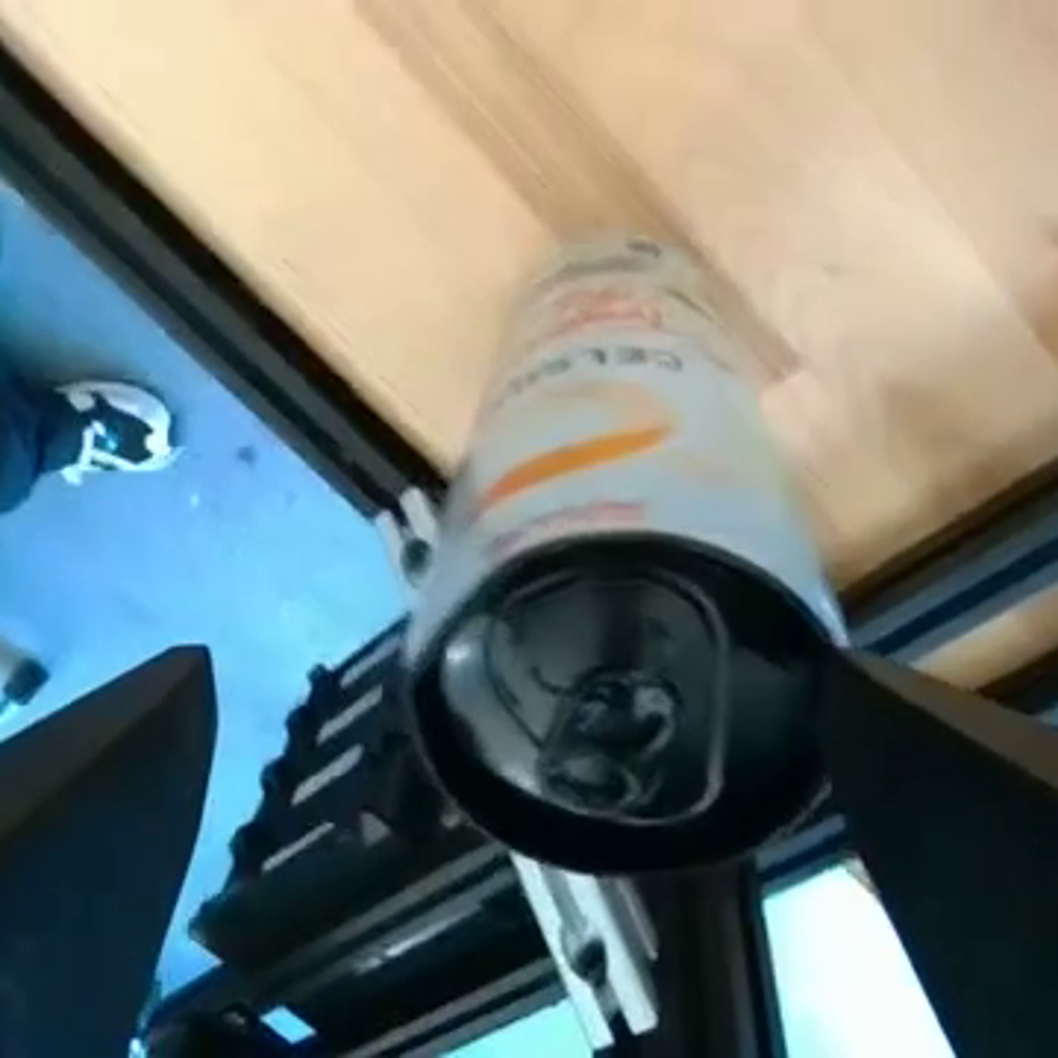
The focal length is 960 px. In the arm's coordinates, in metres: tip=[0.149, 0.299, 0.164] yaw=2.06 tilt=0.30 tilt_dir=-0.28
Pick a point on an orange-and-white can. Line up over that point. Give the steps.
Orange-and-white can: pixel (624, 530)
Spot straight below the gripper: (544, 681)
Offset right in the picture: about 0.007 m
Offset up in the picture: about 0.020 m
Picture right, in the arm's axes = (cos(yaw), sin(yaw)) = (cos(2.06), sin(2.06)) = (-0.470, 0.883)
Picture up, in the arm's axes = (-sin(yaw), cos(yaw)) = (-0.883, -0.470)
Move = offset right * picture right + offset up * picture up = 0.007 * (-0.470, 0.883) + 0.020 * (-0.883, -0.470) = (-0.021, -0.003) m
Target = tip + move = (0.149, 0.299) + (-0.021, -0.003) = (0.128, 0.296) m
Distance to move = sqrt((-0.021)^2 + (-0.003)^2) = 0.021 m
Lined up before the move (within 0.02 m)? 0.021 >= 0.02, so no
